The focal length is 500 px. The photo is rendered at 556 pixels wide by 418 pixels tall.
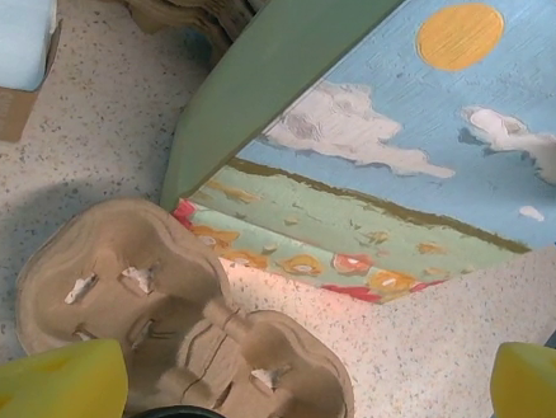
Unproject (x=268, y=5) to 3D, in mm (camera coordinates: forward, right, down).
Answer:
(285, -6, -119)

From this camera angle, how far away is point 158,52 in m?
0.398

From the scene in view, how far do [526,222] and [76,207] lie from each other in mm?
272

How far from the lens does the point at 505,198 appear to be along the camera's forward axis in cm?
25.6

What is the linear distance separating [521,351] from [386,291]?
31.9 centimetres

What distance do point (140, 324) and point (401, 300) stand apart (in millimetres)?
242

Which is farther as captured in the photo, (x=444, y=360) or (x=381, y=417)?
(x=444, y=360)

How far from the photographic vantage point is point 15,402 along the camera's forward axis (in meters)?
0.070

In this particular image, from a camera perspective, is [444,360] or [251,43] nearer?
[251,43]

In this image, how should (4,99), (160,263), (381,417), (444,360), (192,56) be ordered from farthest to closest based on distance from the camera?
(444,360), (192,56), (381,417), (160,263), (4,99)

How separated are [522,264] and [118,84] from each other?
1.636 ft

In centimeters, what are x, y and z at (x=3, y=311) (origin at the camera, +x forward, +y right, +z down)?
(27.5, -14.8, 5.5)

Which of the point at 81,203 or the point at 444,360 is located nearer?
the point at 81,203

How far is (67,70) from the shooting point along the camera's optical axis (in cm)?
34.8

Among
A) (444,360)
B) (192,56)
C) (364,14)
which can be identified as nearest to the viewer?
(364,14)

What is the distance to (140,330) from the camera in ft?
1.015

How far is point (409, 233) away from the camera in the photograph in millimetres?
301

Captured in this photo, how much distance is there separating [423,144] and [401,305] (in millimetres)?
257

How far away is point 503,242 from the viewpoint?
30.0cm

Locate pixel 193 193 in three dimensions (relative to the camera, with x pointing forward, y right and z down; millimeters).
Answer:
(284, -48, -9)

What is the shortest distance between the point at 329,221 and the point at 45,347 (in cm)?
16.5

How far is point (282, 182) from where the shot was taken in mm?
264

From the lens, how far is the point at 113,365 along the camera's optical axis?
0.092m
